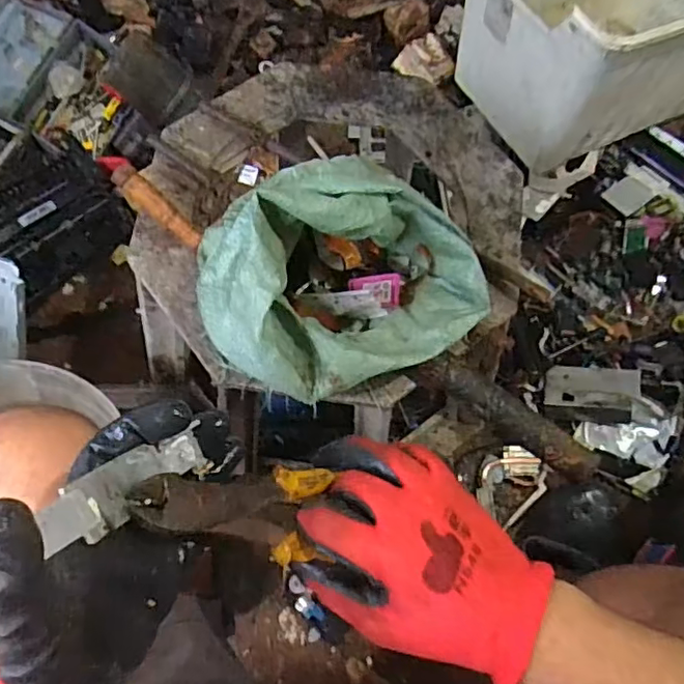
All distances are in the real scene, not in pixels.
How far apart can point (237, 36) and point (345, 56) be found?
19.9 centimetres

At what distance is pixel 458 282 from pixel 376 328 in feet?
0.290

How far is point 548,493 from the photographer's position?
2.813 ft

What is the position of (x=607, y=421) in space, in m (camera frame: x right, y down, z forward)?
(0.375, 0.116, 0.878)

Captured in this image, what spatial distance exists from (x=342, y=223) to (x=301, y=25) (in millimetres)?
856

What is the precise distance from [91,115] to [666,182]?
3.146 feet

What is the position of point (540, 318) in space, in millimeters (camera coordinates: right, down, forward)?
(300, -32, 951)

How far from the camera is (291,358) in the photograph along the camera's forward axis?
20.01 inches

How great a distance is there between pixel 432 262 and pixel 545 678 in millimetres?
359

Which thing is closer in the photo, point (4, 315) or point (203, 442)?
point (203, 442)

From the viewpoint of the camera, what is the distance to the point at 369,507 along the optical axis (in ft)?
1.032

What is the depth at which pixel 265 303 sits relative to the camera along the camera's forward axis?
1.456 ft

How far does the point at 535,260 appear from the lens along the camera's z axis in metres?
1.035

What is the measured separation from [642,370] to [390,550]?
730mm

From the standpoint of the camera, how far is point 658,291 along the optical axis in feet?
3.277

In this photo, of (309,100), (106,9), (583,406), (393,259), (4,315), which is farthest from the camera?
(106,9)

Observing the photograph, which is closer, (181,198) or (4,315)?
(181,198)

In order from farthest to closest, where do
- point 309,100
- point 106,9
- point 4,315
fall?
point 106,9 > point 4,315 > point 309,100

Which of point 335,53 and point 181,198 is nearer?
point 181,198

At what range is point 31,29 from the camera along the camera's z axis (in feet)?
3.295

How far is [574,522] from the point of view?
0.828 m

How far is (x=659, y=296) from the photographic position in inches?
39.21

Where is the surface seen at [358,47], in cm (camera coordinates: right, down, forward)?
(2.4, -53.8, 114.9)
